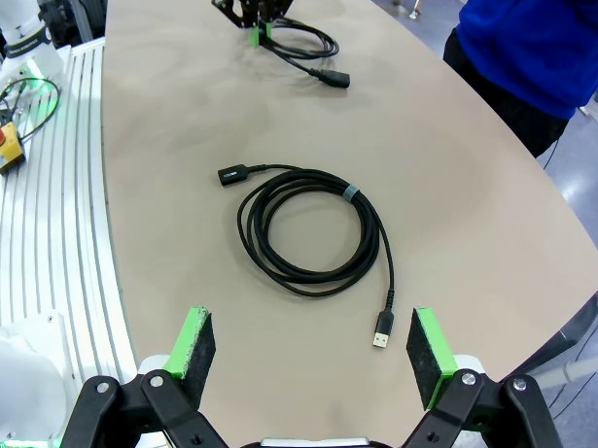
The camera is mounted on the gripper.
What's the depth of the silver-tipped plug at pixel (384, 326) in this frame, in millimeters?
I'd estimate 314 mm.
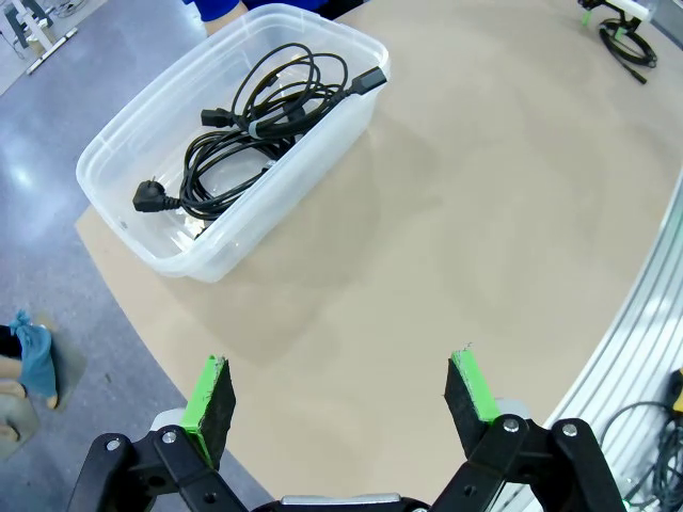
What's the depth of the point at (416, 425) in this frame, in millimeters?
I'd estimate 359 mm.
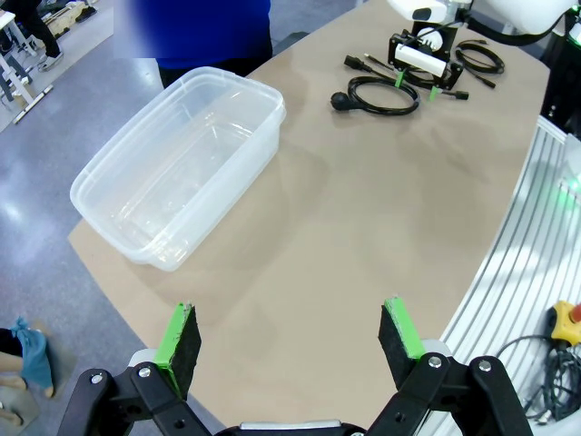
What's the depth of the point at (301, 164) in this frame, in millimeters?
I'd estimate 557 mm.
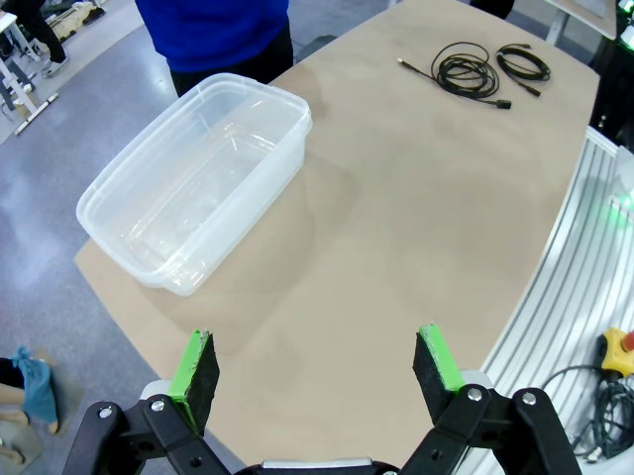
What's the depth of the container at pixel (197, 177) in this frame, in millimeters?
I'd estimate 562 mm.
